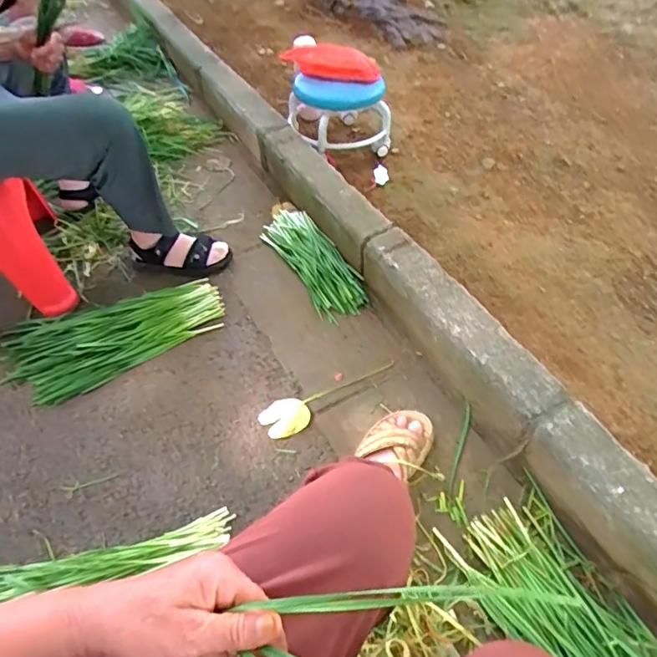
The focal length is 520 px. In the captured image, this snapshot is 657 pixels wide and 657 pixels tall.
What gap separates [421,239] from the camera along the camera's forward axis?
126.3 cm

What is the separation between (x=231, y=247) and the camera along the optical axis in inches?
49.08

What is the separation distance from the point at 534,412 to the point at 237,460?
499 mm

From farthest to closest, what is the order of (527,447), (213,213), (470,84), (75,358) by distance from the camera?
(470,84), (213,213), (75,358), (527,447)

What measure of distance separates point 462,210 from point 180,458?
876mm

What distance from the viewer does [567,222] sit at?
50.13 inches

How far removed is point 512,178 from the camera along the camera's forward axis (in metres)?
1.402

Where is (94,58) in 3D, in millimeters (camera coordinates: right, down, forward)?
(-841, -970, 1867)

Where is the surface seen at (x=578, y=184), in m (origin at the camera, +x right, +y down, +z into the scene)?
(0.654, -0.378, 1.363)

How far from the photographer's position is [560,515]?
80.6 cm

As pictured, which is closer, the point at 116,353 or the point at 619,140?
the point at 116,353

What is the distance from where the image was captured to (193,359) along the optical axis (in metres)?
1.058

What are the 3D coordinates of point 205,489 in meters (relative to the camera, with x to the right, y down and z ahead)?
(-0.210, 0.274, 0.886)

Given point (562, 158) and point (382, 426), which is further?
point (562, 158)

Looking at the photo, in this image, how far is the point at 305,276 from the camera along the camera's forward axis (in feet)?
3.935

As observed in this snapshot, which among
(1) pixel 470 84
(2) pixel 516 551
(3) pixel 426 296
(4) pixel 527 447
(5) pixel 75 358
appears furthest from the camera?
(1) pixel 470 84

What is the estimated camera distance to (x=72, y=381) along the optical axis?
1038 millimetres

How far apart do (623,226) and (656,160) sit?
1.135 ft

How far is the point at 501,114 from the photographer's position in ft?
5.232

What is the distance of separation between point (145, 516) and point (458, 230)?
0.917m

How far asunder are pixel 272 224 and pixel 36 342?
22.82 inches

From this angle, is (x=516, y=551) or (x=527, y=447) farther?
(x=527, y=447)

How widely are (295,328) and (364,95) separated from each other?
0.644m
